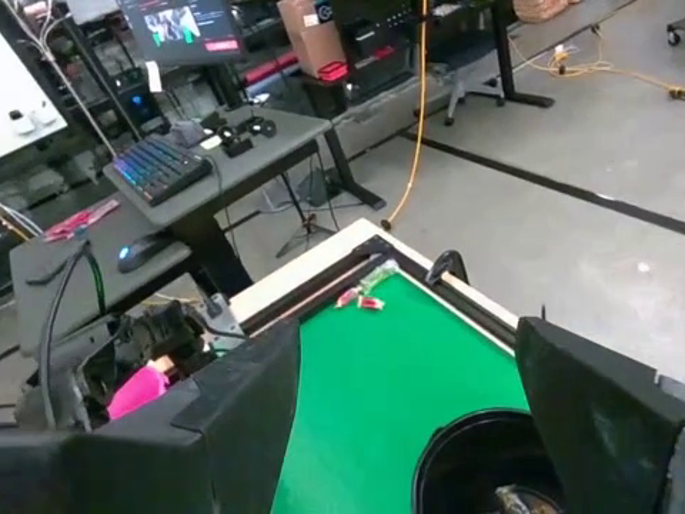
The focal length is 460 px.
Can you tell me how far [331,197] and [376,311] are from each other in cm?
222.6

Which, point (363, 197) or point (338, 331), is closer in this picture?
point (338, 331)

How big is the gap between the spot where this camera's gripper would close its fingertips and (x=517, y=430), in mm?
360

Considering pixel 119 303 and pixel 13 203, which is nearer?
pixel 119 303

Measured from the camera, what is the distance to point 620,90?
9.324 ft

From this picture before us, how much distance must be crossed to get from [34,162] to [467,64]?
9.413 feet

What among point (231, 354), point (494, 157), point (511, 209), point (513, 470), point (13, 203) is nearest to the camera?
point (231, 354)

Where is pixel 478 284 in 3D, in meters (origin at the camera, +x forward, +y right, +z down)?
(1.939, 0.580, 0.118)

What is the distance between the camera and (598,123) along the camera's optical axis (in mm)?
2624

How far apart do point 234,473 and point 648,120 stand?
10.070 ft

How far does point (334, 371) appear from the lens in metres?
0.674

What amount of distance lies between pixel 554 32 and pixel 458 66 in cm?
153.0

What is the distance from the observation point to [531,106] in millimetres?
3075

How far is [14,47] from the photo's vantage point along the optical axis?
258.8cm

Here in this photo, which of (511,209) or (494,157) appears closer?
(511,209)

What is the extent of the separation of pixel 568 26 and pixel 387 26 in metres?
2.639

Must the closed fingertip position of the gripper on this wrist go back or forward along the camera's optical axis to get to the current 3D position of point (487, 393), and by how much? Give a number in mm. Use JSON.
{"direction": "forward", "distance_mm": 452}

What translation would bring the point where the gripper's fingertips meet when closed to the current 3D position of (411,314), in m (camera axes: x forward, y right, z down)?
(0.603, 0.090, 0.070)

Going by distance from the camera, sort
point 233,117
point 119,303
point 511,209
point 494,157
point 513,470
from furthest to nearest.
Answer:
point 494,157, point 511,209, point 233,117, point 119,303, point 513,470

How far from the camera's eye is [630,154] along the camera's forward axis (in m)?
2.287

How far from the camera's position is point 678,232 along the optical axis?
1784 millimetres

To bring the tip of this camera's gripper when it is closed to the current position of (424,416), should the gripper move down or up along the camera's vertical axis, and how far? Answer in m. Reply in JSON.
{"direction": "down", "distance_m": 0.178}

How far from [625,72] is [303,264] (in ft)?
10.336

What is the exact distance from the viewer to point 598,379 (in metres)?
0.072

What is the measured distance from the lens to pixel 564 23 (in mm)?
4085

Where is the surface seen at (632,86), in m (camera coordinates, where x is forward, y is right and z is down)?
(2.834, 1.856, -1.091)

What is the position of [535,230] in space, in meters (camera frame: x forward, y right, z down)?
(2.090, 0.894, -0.122)
